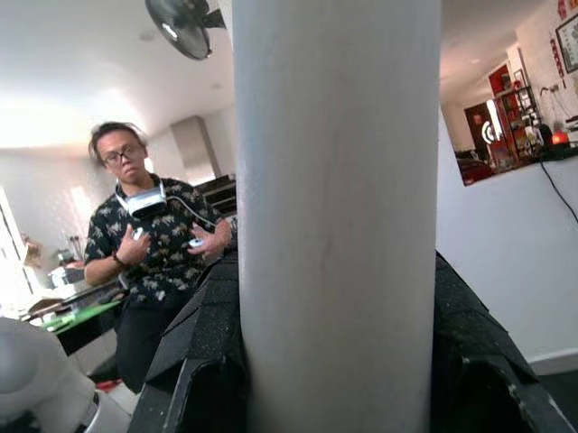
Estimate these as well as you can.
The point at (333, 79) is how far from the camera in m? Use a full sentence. Along the camera's viewing axis, the point at (333, 79) is 0.054 m out.
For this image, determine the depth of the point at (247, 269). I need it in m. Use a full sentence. Relative to the camera, the point at (247, 269) sits at a depth of 0.061 m.
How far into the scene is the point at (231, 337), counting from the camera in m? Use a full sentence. The point at (231, 337) is at a depth of 0.062 m.
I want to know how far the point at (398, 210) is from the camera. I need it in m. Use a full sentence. The z-distance from the camera to the point at (398, 210) is 0.056 m.
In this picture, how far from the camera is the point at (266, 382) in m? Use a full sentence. The point at (266, 382) has a depth from the camera of 0.060 m.
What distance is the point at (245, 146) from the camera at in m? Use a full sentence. The camera's distance to the point at (245, 146) comes out to 0.061 m.
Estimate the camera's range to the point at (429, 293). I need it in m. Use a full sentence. The camera sees the point at (429, 293) at a depth of 0.060 m.
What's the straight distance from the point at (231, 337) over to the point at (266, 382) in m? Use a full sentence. As the crow flies, the point at (231, 337) to the point at (266, 382) is 0.009 m.
